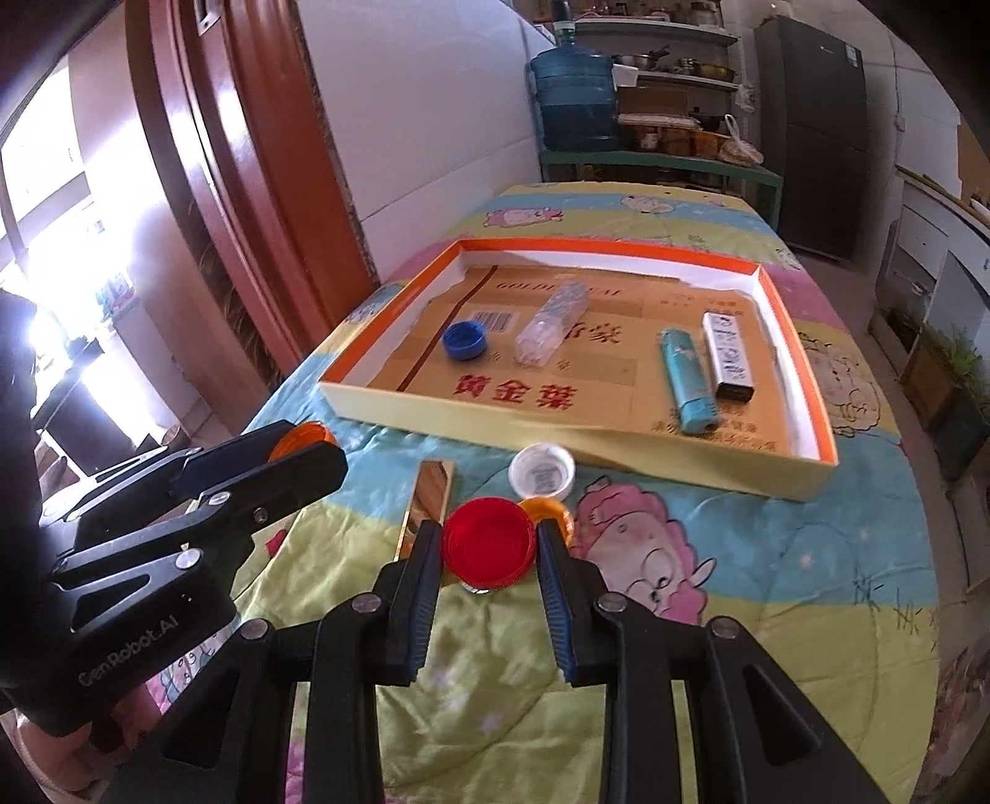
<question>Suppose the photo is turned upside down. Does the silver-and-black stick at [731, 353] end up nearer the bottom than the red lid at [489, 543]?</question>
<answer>yes</answer>
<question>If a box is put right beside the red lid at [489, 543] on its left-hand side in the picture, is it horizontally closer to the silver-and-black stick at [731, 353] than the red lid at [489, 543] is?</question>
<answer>no</answer>
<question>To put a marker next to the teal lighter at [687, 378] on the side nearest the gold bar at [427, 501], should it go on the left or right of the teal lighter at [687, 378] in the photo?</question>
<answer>left</answer>
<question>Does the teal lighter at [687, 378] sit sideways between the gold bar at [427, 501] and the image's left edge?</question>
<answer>no</answer>
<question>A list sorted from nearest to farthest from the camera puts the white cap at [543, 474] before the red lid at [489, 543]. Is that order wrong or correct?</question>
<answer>wrong</answer>
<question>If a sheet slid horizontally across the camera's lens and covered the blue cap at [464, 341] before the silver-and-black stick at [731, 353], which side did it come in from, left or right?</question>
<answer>left</answer>
